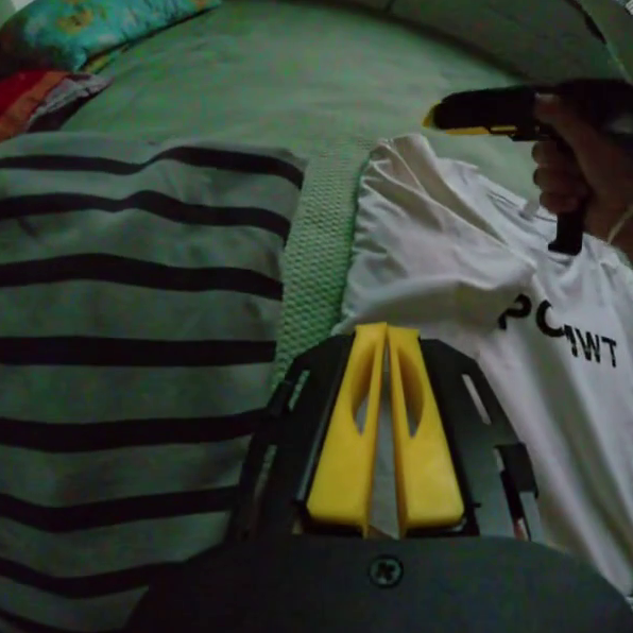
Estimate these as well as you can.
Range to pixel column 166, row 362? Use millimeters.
173 mm
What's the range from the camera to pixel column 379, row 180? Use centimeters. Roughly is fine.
38 cm
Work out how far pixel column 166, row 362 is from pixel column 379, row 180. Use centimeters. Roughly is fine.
34 cm
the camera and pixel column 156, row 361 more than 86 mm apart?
yes
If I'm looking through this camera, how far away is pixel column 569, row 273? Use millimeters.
409 mm
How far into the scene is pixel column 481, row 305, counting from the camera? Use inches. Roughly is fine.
13 in
